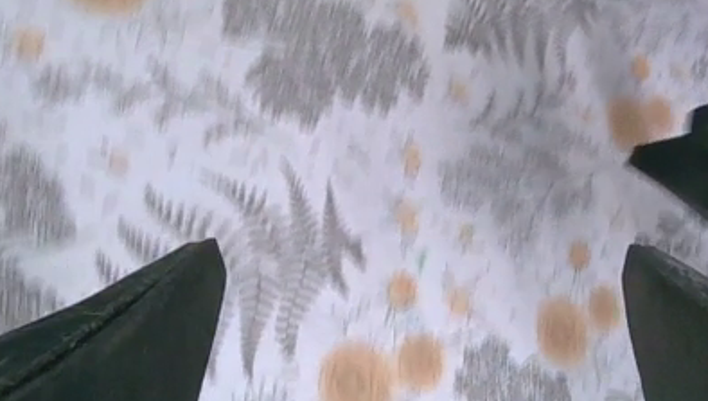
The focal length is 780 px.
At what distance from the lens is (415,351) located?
421 mm

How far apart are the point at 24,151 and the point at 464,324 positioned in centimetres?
24.3

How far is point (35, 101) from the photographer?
0.36 m

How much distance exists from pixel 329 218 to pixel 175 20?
0.13 meters

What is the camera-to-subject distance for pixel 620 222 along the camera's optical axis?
522 mm

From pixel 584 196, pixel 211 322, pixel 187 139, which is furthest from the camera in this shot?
pixel 584 196

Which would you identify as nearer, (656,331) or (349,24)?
(656,331)

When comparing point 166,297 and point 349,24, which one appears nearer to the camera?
point 166,297

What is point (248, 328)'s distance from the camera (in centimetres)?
38.1

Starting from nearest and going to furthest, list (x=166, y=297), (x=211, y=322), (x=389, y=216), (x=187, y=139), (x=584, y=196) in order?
(x=166, y=297), (x=211, y=322), (x=187, y=139), (x=389, y=216), (x=584, y=196)

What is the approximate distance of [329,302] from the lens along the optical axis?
404 millimetres

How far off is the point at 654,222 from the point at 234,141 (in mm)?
312

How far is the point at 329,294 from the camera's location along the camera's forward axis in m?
0.41

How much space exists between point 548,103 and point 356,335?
218mm

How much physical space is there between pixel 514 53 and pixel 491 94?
0.136ft

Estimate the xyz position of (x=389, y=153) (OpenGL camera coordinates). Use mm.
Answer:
(21, 27, -444)

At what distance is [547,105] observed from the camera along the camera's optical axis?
20.27 inches

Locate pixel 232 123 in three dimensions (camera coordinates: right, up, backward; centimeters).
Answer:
(-6.1, 4.0, -40.3)

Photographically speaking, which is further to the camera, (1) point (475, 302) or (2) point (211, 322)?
(1) point (475, 302)

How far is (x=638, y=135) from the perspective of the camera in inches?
21.75

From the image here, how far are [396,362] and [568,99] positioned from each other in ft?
0.76

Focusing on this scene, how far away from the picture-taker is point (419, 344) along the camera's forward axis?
1.387 feet

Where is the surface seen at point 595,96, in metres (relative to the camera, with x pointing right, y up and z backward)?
(0.175, 0.075, -0.541)
